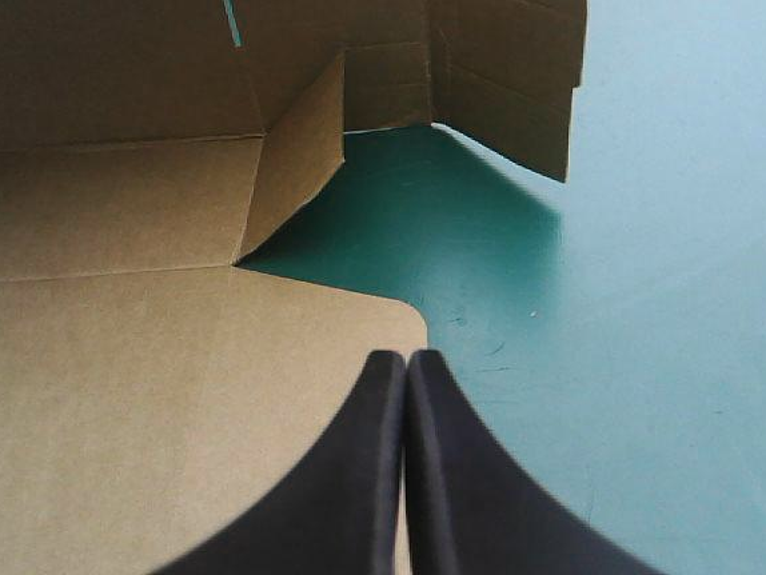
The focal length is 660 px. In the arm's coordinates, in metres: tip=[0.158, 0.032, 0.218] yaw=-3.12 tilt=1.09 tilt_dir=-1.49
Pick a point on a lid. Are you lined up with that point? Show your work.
Lid: pixel (134, 390)
Going straight down, the gripper lands: below the image
Offset right in the image ≈ -0.127 m
Offset up in the image ≈ 0.077 m
Image right, in the arm's axes = (cos(yaw), sin(yaw)) = (cos(-3.12), sin(-3.12)) = (-1.000, -0.022)
Image up, in the arm's axes = (-sin(yaw), cos(yaw)) = (0.022, -1.000)
Move = offset right · image right + offset up · image up = -0.127 · (-1.000, -0.022) + 0.077 · (0.022, -1.000) = (0.129, -0.074) m
Goal = tip + move = (0.158, 0.032) + (0.129, -0.074) = (0.287, -0.042) m
Length of the move = √(0.129² + (-0.074)²) = 0.149 m
Lined up (within 0.02 m)? 0.149 ≥ 0.02, so no
